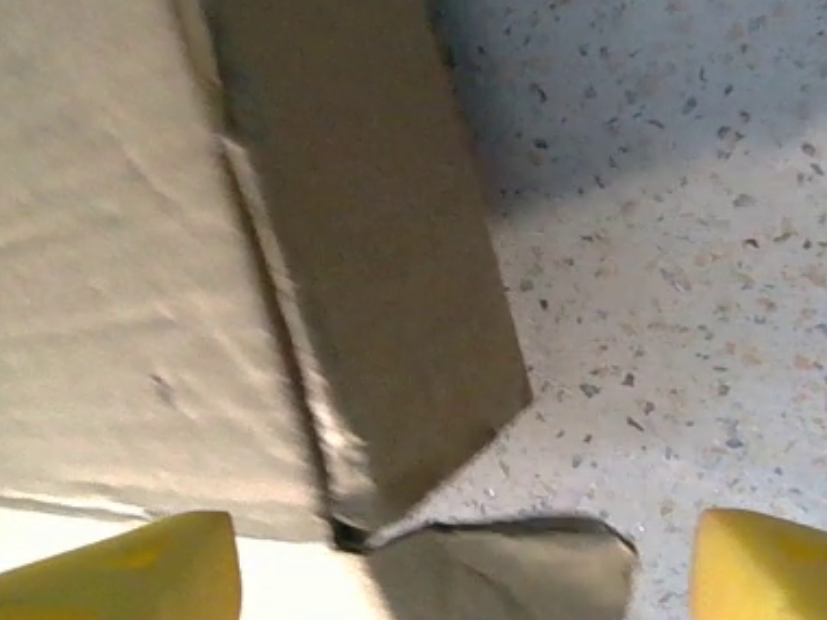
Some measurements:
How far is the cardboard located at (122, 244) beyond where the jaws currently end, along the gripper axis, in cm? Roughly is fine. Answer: 6 cm
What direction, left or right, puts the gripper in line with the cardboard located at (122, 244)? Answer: Left
